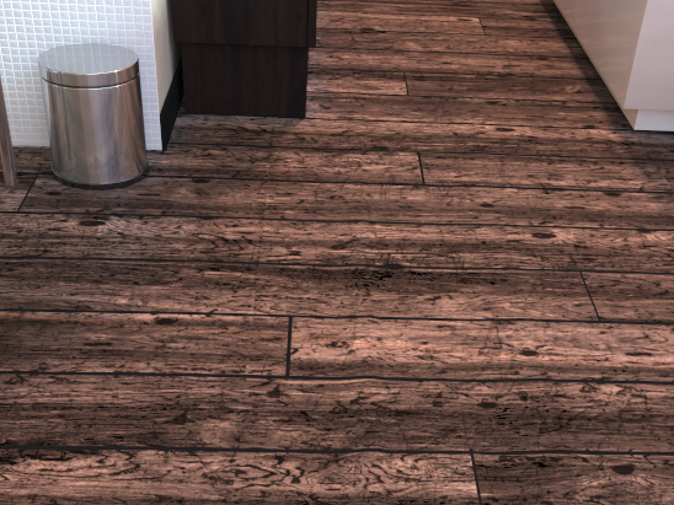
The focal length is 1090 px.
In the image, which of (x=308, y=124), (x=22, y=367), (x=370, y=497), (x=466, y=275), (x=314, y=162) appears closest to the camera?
(x=370, y=497)

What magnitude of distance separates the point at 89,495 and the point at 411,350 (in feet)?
2.14

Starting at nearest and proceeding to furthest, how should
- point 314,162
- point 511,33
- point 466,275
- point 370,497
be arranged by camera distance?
point 370,497
point 466,275
point 314,162
point 511,33

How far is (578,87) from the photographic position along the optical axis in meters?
3.33

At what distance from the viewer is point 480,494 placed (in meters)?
1.65

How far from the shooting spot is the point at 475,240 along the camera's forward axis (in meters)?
2.40

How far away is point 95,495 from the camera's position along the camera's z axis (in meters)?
1.64

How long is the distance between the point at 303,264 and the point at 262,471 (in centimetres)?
67

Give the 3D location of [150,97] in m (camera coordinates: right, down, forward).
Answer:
(-0.45, -0.37, 2.71)

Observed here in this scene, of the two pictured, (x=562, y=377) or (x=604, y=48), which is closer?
(x=562, y=377)

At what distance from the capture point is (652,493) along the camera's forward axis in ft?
5.46

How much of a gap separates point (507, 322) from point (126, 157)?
100 cm

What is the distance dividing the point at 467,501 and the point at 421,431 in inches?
7.2

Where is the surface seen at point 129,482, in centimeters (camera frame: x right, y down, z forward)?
(-31, 35, 166)

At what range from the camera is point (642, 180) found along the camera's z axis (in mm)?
2731

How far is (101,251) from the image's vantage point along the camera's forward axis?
2.31m

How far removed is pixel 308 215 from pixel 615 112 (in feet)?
3.76

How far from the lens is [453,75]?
133 inches

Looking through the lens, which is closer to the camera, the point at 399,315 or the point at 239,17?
the point at 399,315

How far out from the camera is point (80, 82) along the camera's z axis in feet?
7.97

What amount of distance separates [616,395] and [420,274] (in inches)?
20.9

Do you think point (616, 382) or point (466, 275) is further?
point (466, 275)

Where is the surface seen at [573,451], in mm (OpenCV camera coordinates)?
(388, 326, 1751)
